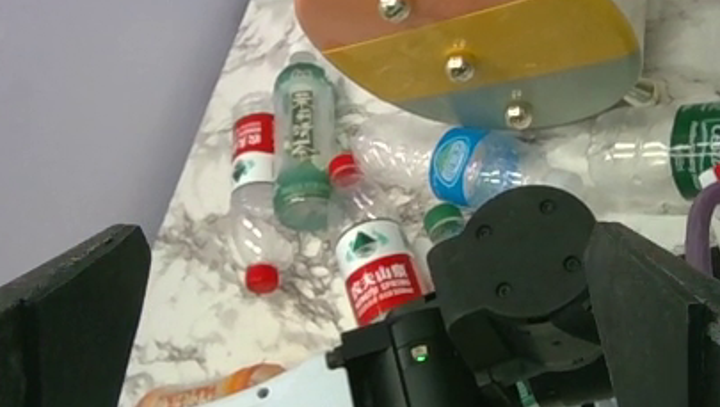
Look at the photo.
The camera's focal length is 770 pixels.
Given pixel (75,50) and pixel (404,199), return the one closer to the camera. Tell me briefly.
pixel (404,199)

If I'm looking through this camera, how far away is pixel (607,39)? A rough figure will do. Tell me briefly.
Around 476 mm.

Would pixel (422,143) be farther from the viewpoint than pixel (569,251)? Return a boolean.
True

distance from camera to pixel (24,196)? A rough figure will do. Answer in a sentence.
The camera is 910 mm from pixel (24,196).

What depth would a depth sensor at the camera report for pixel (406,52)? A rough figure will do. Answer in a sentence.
I'd estimate 541 mm.

